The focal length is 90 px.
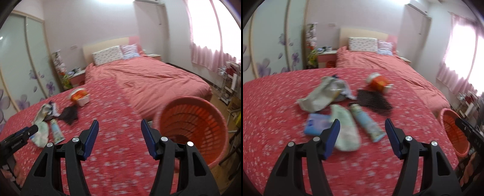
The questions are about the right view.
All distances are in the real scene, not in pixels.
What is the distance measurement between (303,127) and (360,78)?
11.37 inches

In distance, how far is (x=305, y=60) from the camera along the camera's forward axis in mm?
1800

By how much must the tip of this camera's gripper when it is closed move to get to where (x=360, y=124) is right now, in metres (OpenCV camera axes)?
(-0.007, 0.023, 0.077)

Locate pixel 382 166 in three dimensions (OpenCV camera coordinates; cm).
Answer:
(3.7, 13.1, 14.2)

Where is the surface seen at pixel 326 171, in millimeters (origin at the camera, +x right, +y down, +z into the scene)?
(-66, 131, 118)

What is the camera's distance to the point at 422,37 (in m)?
2.093

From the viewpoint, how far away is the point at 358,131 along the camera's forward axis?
0.197m

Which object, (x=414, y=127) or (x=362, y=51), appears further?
(x=362, y=51)

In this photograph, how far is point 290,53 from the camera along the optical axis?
1.064 meters

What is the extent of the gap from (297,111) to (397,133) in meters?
0.245

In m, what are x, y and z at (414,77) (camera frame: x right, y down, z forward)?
(0.763, -0.311, 1.212)

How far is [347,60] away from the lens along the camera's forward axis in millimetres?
1292

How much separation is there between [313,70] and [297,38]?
5.416ft

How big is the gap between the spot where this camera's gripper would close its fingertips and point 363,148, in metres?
0.076

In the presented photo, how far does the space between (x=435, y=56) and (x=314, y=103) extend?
121.79 inches

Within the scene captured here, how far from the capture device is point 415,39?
6.981ft

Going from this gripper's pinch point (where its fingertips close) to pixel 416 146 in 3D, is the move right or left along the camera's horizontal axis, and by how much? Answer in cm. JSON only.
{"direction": "right", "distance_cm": 4.5}

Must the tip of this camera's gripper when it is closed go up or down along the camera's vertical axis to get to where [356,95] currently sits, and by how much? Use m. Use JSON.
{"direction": "up", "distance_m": 0.046}

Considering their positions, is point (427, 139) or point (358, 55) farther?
point (358, 55)

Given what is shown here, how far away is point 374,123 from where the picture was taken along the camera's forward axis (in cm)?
21.0

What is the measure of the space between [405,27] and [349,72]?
105.50 inches

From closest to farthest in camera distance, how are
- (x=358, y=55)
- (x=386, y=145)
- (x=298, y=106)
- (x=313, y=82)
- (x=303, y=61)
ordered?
(x=386, y=145) → (x=298, y=106) → (x=313, y=82) → (x=358, y=55) → (x=303, y=61)

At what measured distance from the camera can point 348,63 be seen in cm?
119.9

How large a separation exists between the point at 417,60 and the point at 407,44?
775 millimetres

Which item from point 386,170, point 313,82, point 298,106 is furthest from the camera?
point 313,82

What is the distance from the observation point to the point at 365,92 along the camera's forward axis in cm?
30.9
